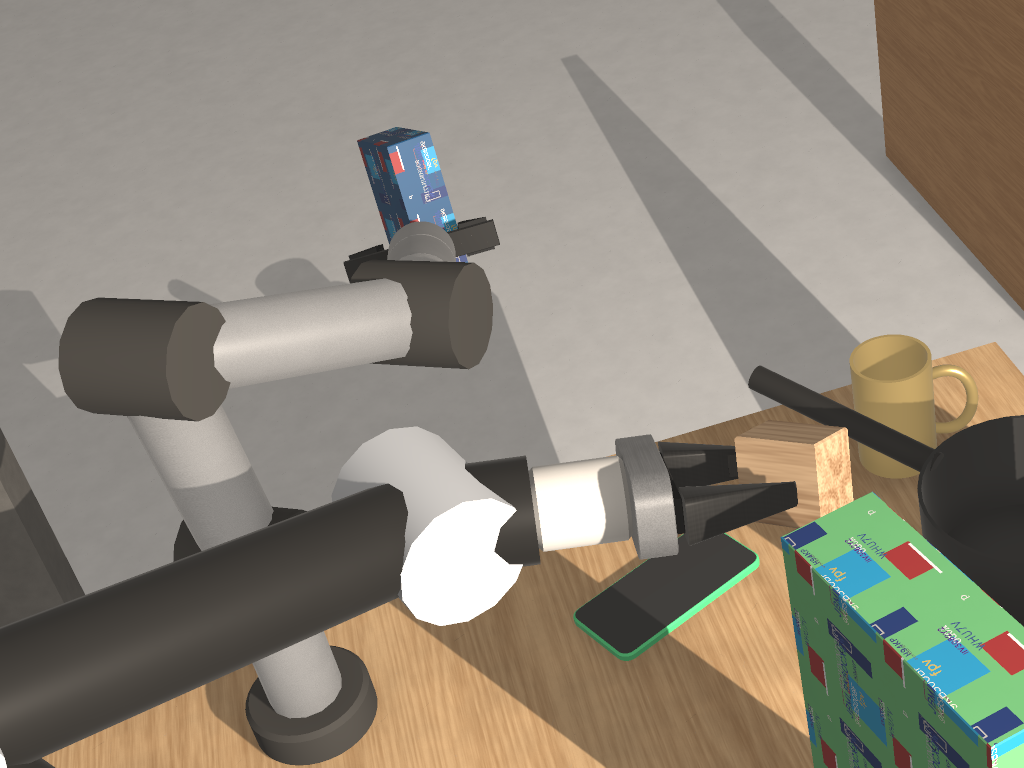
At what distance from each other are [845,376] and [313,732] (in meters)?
1.605

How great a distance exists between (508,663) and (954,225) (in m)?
1.861

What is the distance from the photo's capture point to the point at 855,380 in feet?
4.449

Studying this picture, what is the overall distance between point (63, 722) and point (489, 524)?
0.986 feet

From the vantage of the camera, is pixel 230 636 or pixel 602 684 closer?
pixel 230 636

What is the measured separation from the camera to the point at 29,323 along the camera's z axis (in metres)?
3.361

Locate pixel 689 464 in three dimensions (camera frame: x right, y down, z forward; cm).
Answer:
(12.1, 5.5, 109.4)

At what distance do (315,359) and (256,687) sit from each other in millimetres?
328

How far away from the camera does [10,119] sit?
4.240 m

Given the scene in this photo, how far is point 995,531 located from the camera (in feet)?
4.305

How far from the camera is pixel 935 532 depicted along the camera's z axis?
120.5cm

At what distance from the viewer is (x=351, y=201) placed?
349.4 centimetres

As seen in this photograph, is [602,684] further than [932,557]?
Yes

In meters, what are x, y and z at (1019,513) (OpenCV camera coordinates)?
(0.419, 0.107, 1.323)

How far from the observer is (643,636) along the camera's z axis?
1294mm

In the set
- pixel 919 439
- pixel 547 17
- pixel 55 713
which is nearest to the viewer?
pixel 55 713

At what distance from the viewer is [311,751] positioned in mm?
1256

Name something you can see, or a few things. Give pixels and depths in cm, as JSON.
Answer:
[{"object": "block", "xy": [800, 464], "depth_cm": 102.8}, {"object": "mug", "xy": [902, 396], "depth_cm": 133.8}]
